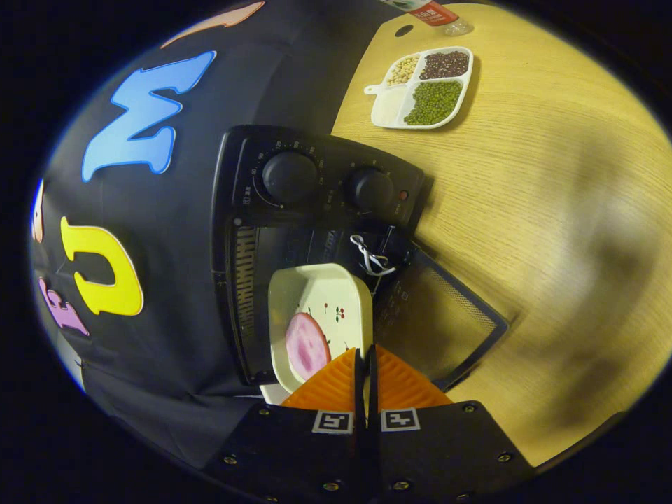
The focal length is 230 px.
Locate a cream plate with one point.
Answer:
(325, 301)

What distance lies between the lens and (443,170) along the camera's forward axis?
0.184 metres

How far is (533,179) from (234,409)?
1.397 meters

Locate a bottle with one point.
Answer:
(430,10)

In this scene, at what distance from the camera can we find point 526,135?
0.102m

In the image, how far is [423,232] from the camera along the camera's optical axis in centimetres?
21.4

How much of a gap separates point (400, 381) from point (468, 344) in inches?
3.92

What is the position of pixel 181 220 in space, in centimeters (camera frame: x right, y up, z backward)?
(-47.6, 10.9, -56.2)

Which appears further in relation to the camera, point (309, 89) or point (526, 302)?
point (309, 89)

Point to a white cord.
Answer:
(370, 260)

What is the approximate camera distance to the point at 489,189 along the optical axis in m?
0.143

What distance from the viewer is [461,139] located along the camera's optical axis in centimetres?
16.0

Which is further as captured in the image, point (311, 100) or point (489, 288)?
point (311, 100)

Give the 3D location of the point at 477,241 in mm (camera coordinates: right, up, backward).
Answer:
(115, 10, -158)

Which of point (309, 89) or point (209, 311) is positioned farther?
point (209, 311)

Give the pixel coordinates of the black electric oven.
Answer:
(305, 181)

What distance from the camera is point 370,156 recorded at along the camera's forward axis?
14.8cm

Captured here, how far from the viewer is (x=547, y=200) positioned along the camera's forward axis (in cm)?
10.0

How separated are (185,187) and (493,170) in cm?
69.0

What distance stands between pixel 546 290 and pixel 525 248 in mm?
39

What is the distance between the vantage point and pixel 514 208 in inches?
4.95
